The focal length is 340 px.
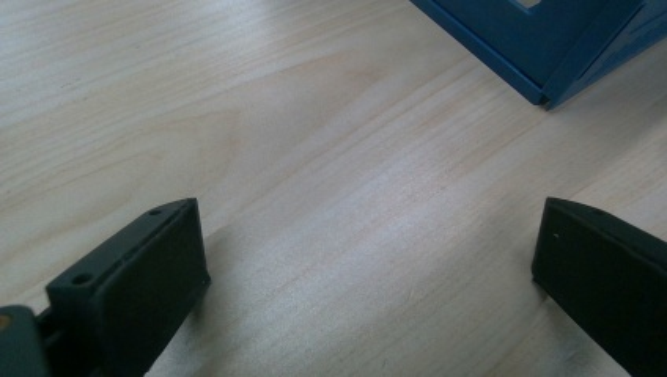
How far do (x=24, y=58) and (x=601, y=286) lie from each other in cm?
20.7

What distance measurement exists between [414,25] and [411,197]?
0.268ft

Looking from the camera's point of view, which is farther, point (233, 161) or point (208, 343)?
point (233, 161)

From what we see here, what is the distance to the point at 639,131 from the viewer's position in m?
0.12

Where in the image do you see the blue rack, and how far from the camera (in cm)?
[551, 47], 11.0 cm

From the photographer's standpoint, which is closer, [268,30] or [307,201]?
[307,201]

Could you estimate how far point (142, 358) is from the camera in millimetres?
62

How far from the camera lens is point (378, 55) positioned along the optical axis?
0.14 metres

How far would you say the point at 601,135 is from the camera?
12.0cm

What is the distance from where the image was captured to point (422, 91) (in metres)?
0.13

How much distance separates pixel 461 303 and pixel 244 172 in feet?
0.26

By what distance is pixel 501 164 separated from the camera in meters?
0.12

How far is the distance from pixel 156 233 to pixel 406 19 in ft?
0.44

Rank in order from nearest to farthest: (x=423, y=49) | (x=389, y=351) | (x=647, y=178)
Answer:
(x=389, y=351), (x=647, y=178), (x=423, y=49)

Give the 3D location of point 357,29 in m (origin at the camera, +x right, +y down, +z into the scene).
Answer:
(0.010, -0.068, 0.145)

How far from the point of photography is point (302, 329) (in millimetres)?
92

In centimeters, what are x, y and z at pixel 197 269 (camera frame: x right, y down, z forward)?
(-3.2, 1.9, 8.1)

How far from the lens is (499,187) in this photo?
0.364ft
